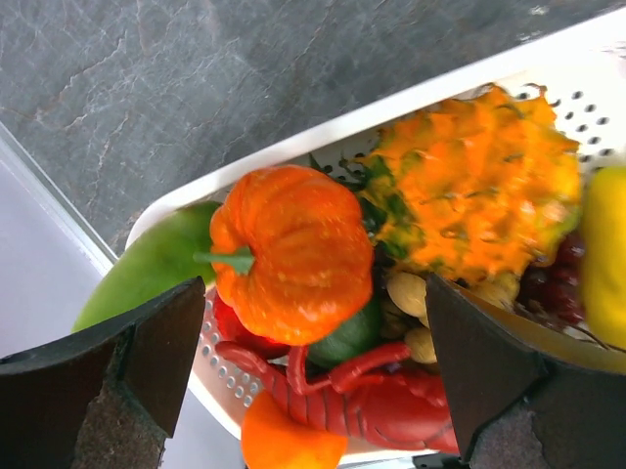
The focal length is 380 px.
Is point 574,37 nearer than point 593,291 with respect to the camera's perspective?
Yes

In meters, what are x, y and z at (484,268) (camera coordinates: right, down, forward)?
(0.082, 0.016, 0.189)

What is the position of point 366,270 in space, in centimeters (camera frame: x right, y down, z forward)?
(2.0, 1.4, 16.3)

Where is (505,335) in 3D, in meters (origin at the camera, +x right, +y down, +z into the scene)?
(0.043, 0.023, 0.087)

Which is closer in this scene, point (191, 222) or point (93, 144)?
point (191, 222)

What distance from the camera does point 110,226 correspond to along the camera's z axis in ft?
1.065

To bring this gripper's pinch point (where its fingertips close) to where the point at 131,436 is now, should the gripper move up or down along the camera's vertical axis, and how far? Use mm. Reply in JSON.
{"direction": "down", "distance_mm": 29}

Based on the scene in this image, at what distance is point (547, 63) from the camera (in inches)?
6.15

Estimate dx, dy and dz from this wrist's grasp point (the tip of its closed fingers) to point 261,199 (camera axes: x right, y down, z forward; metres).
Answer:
(-0.021, -0.033, 0.005)

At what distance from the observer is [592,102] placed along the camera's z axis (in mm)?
231

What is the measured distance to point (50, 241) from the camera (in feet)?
1.162

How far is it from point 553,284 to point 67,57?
14.05 inches

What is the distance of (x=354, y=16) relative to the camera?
0.231 meters

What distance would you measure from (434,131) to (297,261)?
0.299 ft

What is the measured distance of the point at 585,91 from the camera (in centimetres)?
22.9

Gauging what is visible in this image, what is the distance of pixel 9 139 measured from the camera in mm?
299

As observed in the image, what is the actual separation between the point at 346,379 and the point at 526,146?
0.447 feet

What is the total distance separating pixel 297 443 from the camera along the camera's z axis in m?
0.245

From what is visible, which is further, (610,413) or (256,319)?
(256,319)

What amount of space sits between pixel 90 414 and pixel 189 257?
0.120 metres

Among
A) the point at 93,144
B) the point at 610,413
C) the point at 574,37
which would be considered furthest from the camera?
the point at 93,144

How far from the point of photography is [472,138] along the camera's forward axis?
0.170 m

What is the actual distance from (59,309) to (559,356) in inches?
15.50

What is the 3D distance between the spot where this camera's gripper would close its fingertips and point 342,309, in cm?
2.0

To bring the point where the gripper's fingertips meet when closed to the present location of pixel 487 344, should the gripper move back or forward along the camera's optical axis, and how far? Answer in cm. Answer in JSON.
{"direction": "back", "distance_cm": 5.4}

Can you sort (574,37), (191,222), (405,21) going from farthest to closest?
1. (405,21)
2. (191,222)
3. (574,37)

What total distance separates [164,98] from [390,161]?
176mm
